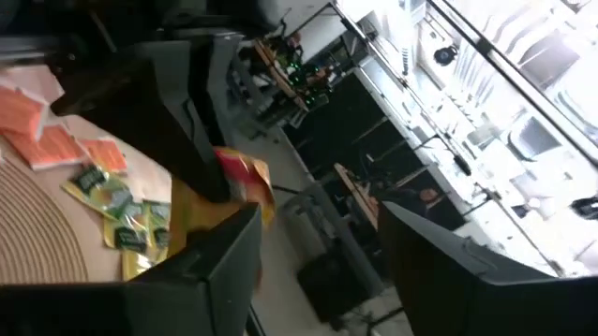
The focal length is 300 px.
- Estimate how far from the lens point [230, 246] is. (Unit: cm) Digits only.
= 7
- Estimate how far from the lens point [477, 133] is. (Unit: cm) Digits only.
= 363
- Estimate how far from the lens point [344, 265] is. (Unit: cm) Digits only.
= 246
